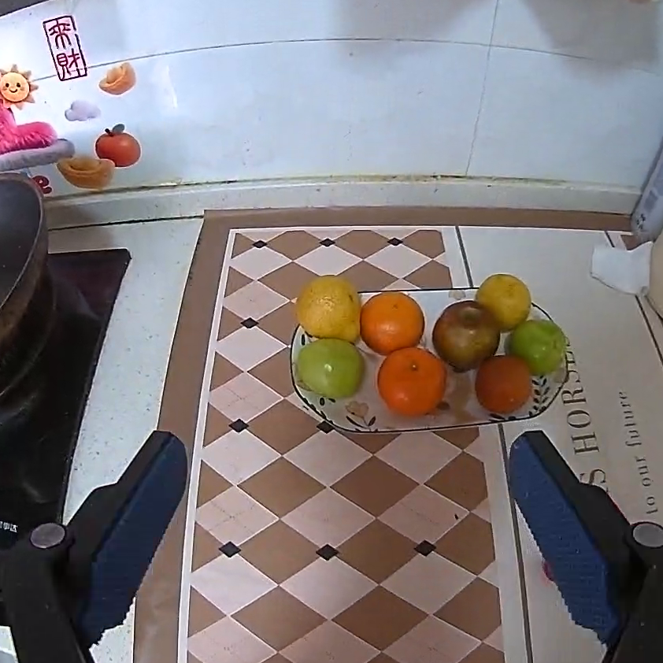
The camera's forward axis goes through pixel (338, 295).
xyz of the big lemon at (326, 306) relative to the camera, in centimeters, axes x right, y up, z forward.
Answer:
-1.7, -0.4, 43.9
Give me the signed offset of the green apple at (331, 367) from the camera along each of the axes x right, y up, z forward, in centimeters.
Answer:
-1.2, -5.8, 42.5
